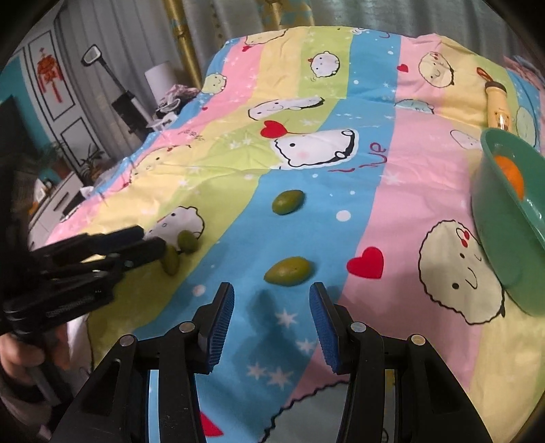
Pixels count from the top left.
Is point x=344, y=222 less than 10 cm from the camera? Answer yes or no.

no

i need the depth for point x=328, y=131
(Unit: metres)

around 0.258 m

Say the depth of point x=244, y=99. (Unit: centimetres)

around 48.7 cm

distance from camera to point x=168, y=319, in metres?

around 0.145 m

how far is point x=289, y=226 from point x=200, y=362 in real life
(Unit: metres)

around 0.142 m

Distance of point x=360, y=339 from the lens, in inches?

around 2.7 in

